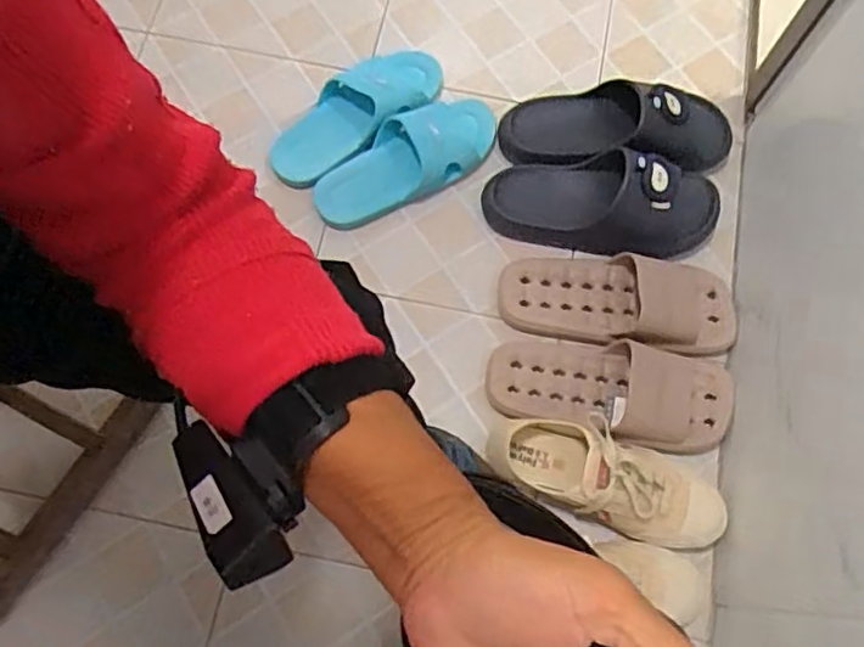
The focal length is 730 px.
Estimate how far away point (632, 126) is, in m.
0.84
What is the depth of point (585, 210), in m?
0.81
